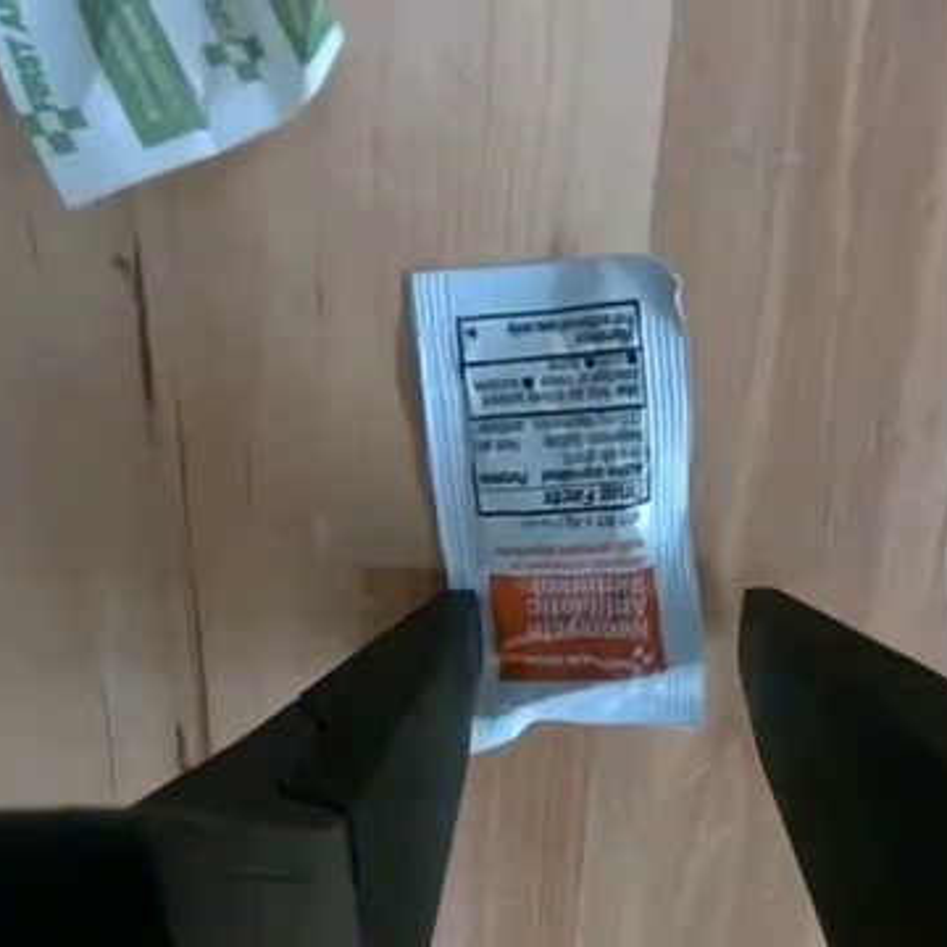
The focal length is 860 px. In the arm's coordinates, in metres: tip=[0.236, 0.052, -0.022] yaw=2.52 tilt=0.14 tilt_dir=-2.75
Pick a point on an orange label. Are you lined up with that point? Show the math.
Orange label: at (577, 624)
Where the gripper would land: (618, 618)
Gap right in the image ≈ -0.005 m
Gap up in the image ≈ 0.000 m
Image right, in the arm's axes = (cos(yaw), sin(yaw)) = (cos(2.52), sin(2.52)) = (-0.813, 0.582)
Image up, in the arm's axes = (-sin(yaw), cos(yaw)) = (-0.582, -0.813)
Move = gap right × image right + gap up × image up = -0.005 × (-0.813, 0.582) + 0.000 × (-0.582, -0.813) = (0.004, -0.003) m
New position = tip + move = (0.236, 0.052) + (0.004, -0.003) = (0.240, 0.049) m
Distance to move = √(0.004² + (-0.003)²) = 0.005 m
Lined up (within 0.02 m)? 0.005 < 0.02, so yes
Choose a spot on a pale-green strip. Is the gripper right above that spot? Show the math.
Pale-green strip: at (153, 64)
Where the gripper would land: (618, 618)
Gap right in the image ≈ -0.047 m
Gap up in the image ≈ 0.062 m
Image right, in the arm's axes = (cos(yaw), sin(yaw)) = (cos(2.52), sin(2.52)) = (-0.813, 0.582)
Image up, in the arm's axes = (-sin(yaw), cos(yaw)) = (-0.582, -0.813)
Move = gap right × image right + gap up × image up = -0.047 × (-0.813, 0.582) + 0.062 × (-0.582, -0.813) = (0.002, -0.078) m
New position = tip + move = (0.236, 0.052) + (0.002, -0.078) = (0.238, -0.026) m
Distance to move = √(0.002² + (-0.078)²) = 0.078 m
Lined up (within 0.02 m)? 0.078 ≥ 0.02, so no
